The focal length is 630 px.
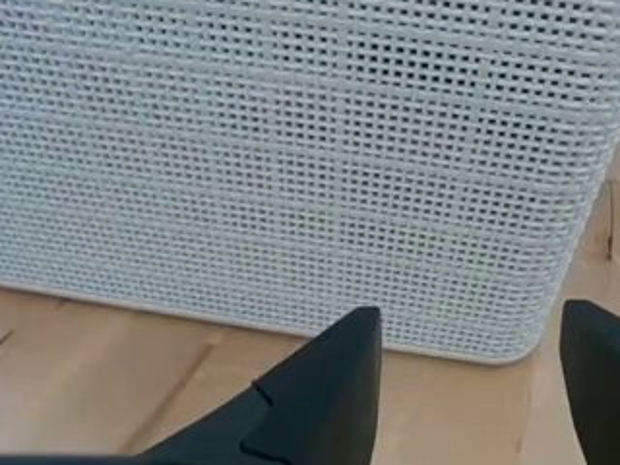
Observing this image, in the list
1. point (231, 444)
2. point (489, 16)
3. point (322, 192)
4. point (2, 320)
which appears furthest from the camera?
point (2, 320)

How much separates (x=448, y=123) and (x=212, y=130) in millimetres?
80

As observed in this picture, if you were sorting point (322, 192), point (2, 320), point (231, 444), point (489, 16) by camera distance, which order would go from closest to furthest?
point (231, 444) → point (489, 16) → point (322, 192) → point (2, 320)

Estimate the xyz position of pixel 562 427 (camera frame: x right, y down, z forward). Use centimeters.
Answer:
(9.9, 7.7, 23.5)

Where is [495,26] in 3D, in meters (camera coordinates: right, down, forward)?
(0.050, -0.057, 0.165)

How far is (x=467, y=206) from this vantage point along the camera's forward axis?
0.206m

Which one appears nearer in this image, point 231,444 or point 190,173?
point 231,444

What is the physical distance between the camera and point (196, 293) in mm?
278

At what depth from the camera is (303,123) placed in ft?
0.658

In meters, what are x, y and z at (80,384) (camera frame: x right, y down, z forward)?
(-0.088, 0.060, 0.267)

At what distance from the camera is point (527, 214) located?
20.1cm

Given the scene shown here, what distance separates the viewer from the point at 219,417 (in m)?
0.068

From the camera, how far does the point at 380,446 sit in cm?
23.4

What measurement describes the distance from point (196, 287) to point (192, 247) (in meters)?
0.023

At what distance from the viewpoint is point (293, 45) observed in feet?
0.604

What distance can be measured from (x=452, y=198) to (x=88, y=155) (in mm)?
136

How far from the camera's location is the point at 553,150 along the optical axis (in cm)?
18.4

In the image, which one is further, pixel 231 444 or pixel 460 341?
pixel 460 341

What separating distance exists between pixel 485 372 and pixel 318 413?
20.9 centimetres

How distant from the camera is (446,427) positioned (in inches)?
9.39

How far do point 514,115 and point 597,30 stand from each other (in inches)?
1.34

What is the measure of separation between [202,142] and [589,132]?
128 millimetres

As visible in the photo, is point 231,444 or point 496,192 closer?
point 231,444
